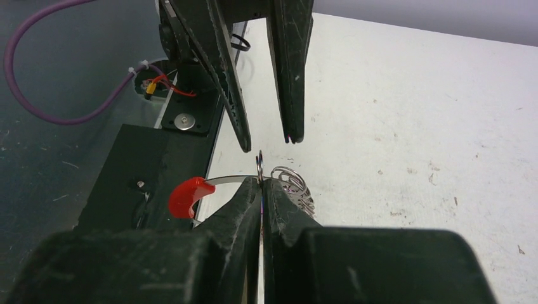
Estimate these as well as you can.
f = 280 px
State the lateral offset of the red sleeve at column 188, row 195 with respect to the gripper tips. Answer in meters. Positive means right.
-0.041
